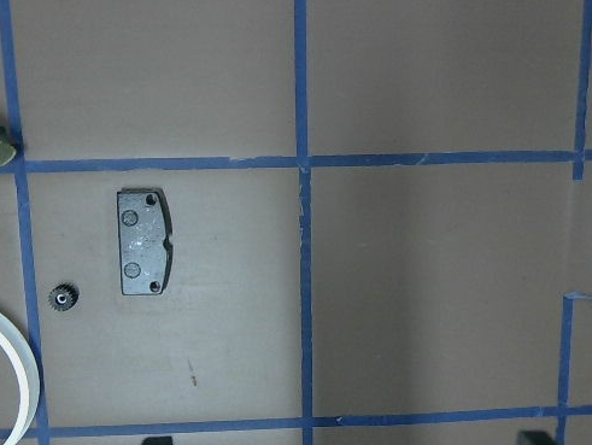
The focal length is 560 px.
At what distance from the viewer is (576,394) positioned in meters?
0.518

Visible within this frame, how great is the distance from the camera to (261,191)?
48.5cm

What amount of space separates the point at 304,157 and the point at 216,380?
0.216 meters

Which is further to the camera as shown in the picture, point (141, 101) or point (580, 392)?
point (580, 392)

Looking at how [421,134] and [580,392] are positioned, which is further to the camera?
[580,392]

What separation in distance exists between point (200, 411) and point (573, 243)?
371 mm

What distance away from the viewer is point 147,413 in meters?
0.506

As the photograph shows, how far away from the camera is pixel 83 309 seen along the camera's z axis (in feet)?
1.615

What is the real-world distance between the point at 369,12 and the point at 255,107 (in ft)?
0.405

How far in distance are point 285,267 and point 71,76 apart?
0.787ft

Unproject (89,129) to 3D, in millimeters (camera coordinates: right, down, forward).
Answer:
(-173, -78, 474)

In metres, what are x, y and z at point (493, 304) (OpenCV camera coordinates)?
(0.180, 0.075, 0.504)

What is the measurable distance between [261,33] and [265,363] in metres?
0.288

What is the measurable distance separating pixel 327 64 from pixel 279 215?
0.134m

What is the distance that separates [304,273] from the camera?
49.5cm

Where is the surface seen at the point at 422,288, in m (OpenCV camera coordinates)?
(0.114, 0.060, 0.500)

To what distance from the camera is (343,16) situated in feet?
1.539

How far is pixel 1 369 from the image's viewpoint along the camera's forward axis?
495mm

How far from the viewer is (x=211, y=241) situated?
48.9 cm

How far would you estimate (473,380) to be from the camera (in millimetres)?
513

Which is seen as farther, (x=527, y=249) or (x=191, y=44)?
(x=527, y=249)
